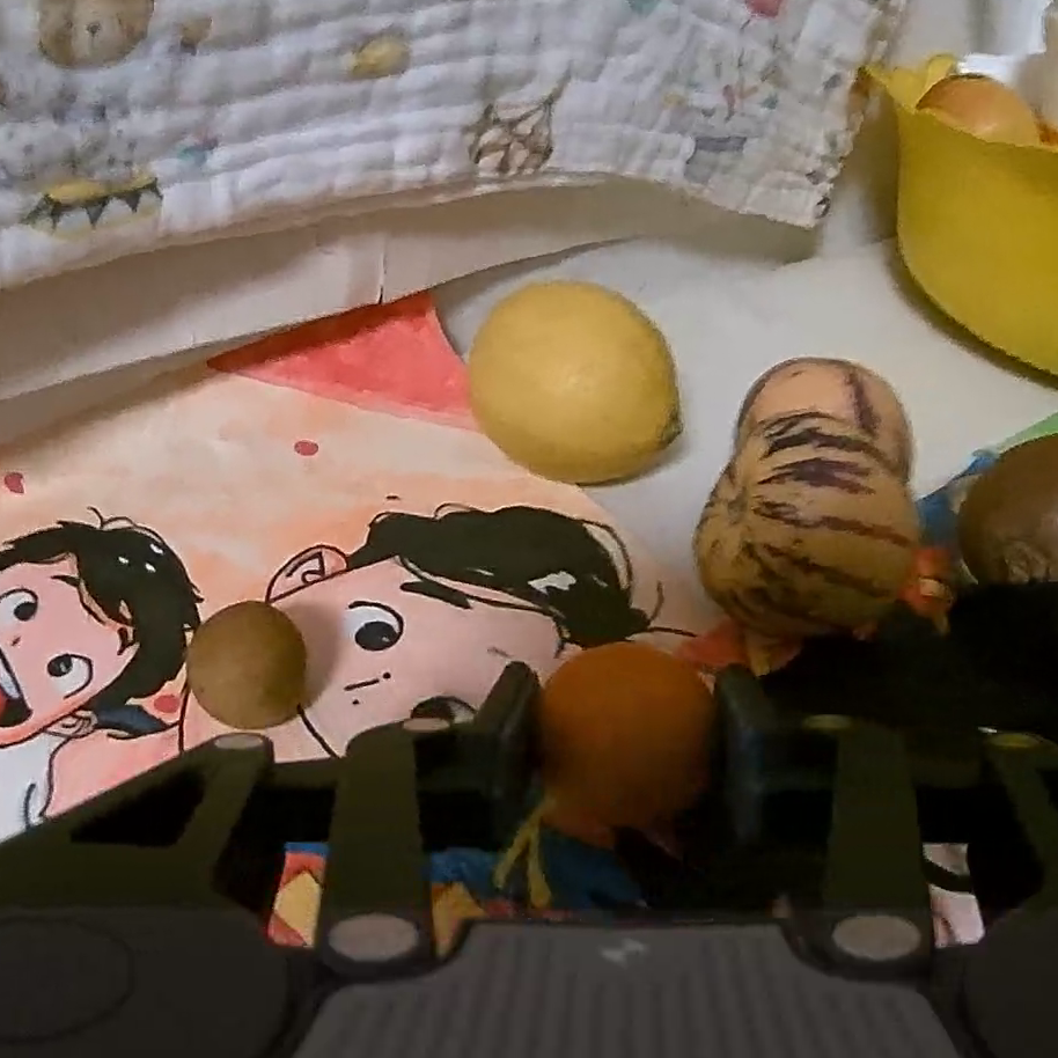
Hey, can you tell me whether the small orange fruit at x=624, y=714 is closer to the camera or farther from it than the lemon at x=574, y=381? Closer
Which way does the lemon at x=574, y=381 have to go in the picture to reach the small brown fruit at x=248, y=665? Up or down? Down
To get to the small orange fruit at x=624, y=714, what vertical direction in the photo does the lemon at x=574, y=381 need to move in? Down
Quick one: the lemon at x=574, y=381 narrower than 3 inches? Yes
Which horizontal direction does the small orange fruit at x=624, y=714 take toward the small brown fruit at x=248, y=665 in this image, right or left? Left
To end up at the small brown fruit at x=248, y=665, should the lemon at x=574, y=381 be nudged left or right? Left
